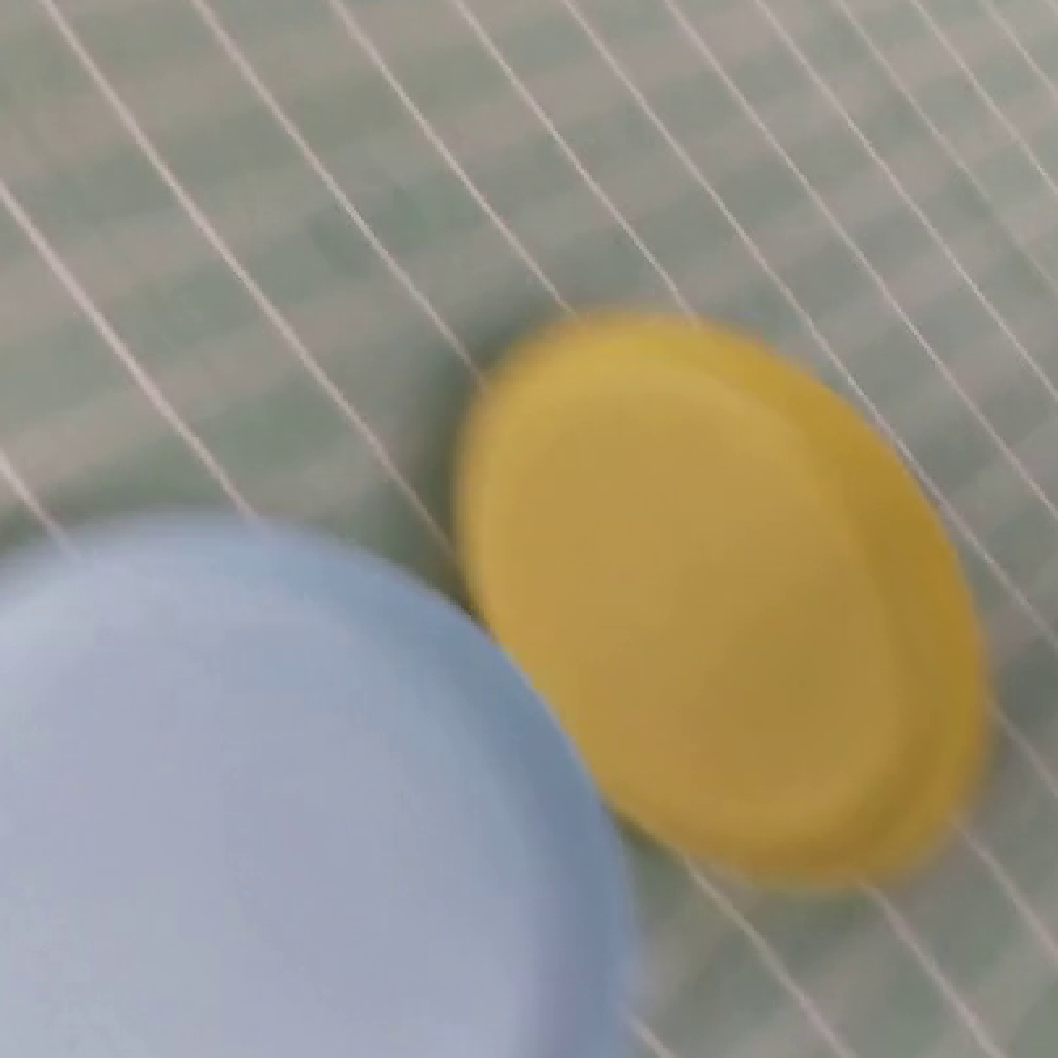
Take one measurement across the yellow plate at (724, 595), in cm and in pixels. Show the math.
Real size ≈ 19.9 cm
Opposite edges: (545, 329), (916, 862)
Size in the image = √((916 - 545)² + (862 - 329)²) = 649 px
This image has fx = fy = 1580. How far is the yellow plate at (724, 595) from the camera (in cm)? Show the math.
Depth = focal length · real size / size in the image = 1580 · 19.9 / 649 = 48.4 cm
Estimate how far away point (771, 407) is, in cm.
52.7
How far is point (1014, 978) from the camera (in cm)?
46.4
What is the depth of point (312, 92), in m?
0.504
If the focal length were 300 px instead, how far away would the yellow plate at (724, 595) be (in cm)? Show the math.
Depth = focal length · real size / size in the image = 300 · 19.9 / 649 = 9.2 cm
